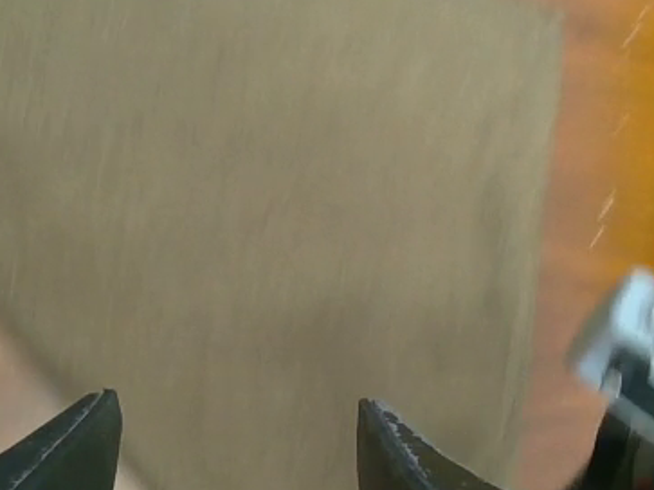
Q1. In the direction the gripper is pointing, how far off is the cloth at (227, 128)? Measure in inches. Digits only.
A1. 6.7

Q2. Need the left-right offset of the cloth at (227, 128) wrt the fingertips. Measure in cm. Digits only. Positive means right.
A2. -1.0

